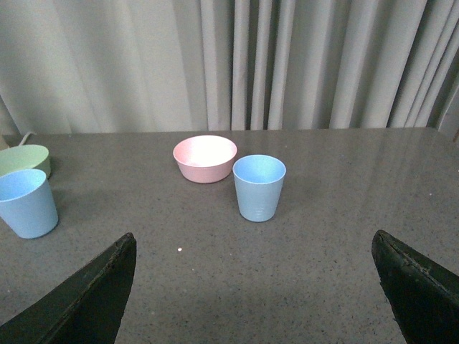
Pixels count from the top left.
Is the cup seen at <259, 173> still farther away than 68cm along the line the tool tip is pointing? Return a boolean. False
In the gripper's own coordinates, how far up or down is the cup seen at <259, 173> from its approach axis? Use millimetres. Move the gripper 156mm down.
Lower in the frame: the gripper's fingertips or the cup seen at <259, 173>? In the frame, the gripper's fingertips appear lower than the cup seen at <259, 173>.
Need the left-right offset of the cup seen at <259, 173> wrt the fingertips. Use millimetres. 38mm to the right, approximately.
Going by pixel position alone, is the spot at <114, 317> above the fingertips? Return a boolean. False.
